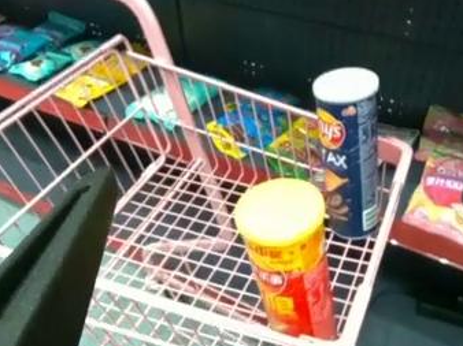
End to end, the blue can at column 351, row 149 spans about 0.210 meters.
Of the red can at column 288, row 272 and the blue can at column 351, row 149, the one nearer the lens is the red can.
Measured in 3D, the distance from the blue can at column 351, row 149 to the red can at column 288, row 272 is 0.202 meters.
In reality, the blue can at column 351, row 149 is 0.062 meters wide.
